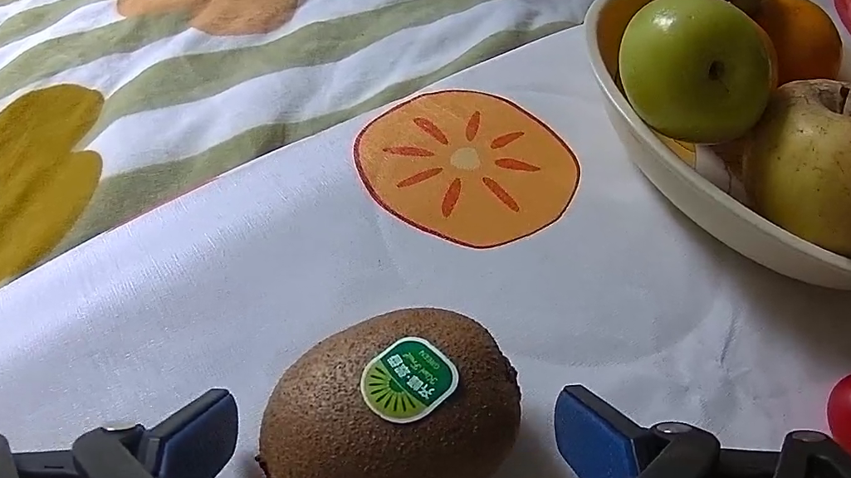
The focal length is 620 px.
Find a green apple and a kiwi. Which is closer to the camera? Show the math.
Green apple: at (696, 62), depth ≈ 16.9 cm
Kiwi: at (335, 459), depth ≈ 12.8 cm
Comparison: 12.8 < 16.9
Closer to the camera: kiwi
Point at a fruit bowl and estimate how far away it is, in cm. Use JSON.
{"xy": [797, 260], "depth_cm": 17.4}
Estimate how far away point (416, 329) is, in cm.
14.0
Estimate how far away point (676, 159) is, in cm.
18.6
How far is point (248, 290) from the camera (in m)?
0.192
